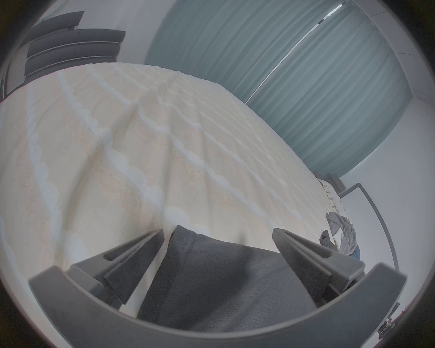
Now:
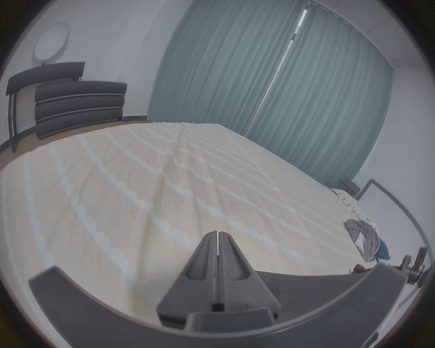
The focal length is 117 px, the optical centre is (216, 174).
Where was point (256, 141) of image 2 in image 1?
[255, 112]
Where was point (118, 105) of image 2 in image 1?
[112, 54]
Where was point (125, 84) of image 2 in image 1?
[123, 32]
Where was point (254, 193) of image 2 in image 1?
[246, 152]
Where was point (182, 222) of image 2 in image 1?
[145, 160]
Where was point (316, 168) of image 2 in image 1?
[309, 155]
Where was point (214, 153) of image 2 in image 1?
[208, 104]
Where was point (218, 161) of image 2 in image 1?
[211, 112]
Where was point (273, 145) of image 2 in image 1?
[271, 120]
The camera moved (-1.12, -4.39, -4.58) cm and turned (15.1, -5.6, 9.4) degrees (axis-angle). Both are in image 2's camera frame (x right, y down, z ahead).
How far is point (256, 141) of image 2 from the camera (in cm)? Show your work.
Same point in image 1: (255, 112)
Lens distortion: too large to triangulate
Depth by eye ≈ 135.1 cm
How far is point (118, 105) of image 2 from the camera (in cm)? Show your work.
Same point in image 1: (112, 54)
Lens distortion: too large to triangulate
Depth by eye ≈ 114.7 cm
